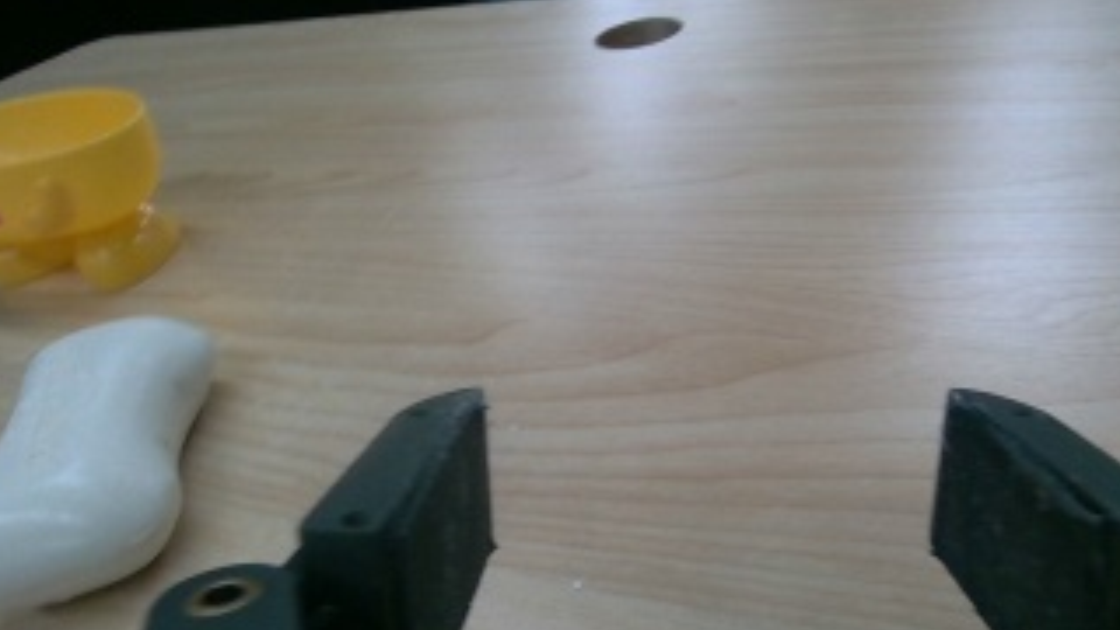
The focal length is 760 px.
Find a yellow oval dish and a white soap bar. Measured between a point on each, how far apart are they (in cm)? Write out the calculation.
Yellow oval dish: at (33, 166), depth ≈ 25.9 cm
White soap bar: at (64, 512), depth ≈ 16.8 cm
Gap across the image ≈ 13.3 cm
Depth gap = 25.9 - 16.8 = 9.1 cm
Straight-line distance = √(gap across the image² + depth gap²) = √(13.3² + 9.1²) = 16.1 cm
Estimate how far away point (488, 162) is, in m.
0.328
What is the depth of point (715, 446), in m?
0.181
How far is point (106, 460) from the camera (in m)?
0.177
